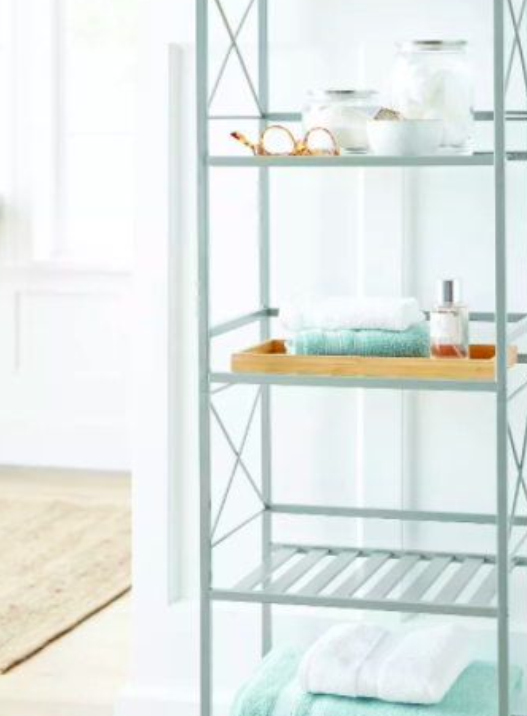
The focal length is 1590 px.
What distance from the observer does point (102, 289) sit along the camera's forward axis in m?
5.06

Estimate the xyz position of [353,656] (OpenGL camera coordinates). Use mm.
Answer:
(126, -421, -2250)

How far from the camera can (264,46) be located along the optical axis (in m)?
2.43

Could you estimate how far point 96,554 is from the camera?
4003 mm

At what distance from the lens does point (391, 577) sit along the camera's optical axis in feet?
7.59

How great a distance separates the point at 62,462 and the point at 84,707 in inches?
88.6

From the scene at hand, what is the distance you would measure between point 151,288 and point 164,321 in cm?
6

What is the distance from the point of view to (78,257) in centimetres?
514

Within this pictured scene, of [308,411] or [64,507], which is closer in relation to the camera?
[308,411]

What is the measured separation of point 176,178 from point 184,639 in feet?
2.41

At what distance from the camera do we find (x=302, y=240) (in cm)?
248

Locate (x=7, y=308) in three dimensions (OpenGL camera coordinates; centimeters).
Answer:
(-83, 16, -513)

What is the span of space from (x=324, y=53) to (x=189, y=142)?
25 centimetres

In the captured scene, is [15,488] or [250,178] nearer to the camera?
[250,178]

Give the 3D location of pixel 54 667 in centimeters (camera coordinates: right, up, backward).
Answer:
(-41, -61, -315)

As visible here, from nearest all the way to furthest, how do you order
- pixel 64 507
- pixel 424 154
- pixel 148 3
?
pixel 424 154 < pixel 148 3 < pixel 64 507

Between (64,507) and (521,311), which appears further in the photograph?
(64,507)

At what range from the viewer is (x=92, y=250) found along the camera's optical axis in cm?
516

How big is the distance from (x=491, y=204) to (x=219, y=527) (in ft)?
2.20

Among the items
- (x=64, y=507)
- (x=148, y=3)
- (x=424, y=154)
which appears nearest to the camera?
(x=424, y=154)

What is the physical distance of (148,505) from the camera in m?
2.56

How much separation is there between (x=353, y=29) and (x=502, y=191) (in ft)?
1.76

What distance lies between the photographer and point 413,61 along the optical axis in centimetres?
216
